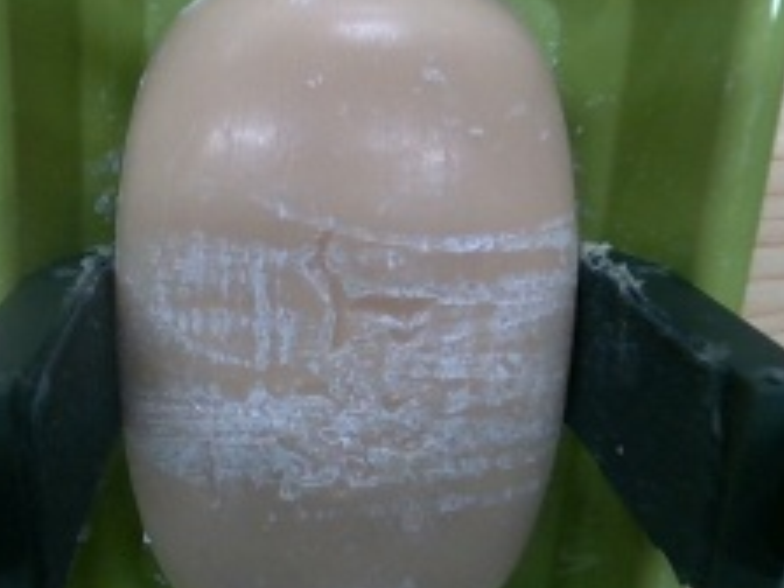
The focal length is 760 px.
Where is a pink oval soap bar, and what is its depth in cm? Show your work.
Position in the image: (348, 250)
Edge pixels: (120, 306), (572, 306)
Apparent span = 572 - 120 = 452 px
Physical span ~ 4.8 cm
Distance = focal length * physical span / apparent span = 760 * 4.8 / 452 = 8.1 cm
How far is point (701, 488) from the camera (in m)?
0.070
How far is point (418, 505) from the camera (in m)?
0.081
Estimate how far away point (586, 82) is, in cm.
9.5
